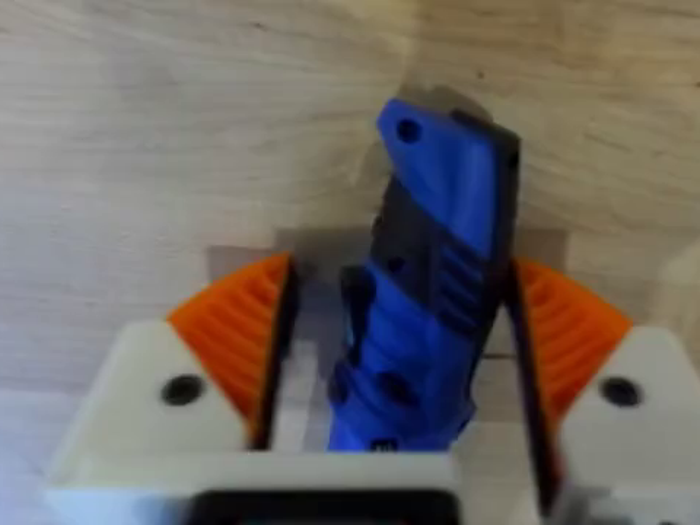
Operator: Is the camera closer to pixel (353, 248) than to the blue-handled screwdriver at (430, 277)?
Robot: no
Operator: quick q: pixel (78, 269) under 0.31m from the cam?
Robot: yes
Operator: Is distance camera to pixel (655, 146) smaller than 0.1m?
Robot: no
